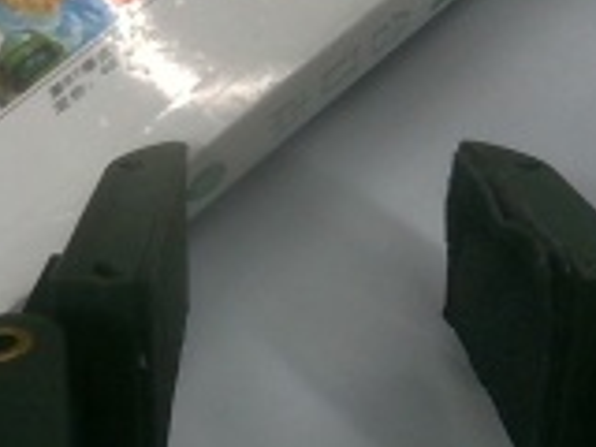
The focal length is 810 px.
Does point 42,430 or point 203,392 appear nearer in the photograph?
point 42,430

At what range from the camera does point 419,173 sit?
0.474ft

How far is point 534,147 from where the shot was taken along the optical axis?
0.468 ft

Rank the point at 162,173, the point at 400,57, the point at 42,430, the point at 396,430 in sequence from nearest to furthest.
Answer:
the point at 42,430 < the point at 162,173 < the point at 396,430 < the point at 400,57

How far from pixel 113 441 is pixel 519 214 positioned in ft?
0.151

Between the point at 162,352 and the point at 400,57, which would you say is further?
the point at 400,57

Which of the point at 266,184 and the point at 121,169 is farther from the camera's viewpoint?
the point at 266,184

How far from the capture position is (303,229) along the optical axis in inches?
5.63

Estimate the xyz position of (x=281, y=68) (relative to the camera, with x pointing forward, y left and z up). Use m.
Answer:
(0.129, 0.003, 0.025)

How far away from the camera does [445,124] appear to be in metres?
0.147

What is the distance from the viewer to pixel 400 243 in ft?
0.458

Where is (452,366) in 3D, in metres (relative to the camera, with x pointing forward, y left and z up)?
(0.131, -0.024, -0.022)

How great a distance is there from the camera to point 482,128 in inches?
5.73

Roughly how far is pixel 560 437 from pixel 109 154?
7.3 centimetres

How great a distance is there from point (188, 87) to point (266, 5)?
0.019 metres

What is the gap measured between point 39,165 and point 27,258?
1.11 inches

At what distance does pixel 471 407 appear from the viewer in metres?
0.128

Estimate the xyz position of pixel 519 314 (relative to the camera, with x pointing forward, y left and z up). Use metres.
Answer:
(0.083, -0.022, -0.009)

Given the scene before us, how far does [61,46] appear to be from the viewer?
0.444ft

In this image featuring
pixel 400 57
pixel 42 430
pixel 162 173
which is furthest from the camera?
pixel 400 57

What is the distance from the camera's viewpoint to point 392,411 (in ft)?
0.425

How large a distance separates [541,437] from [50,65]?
0.319 feet
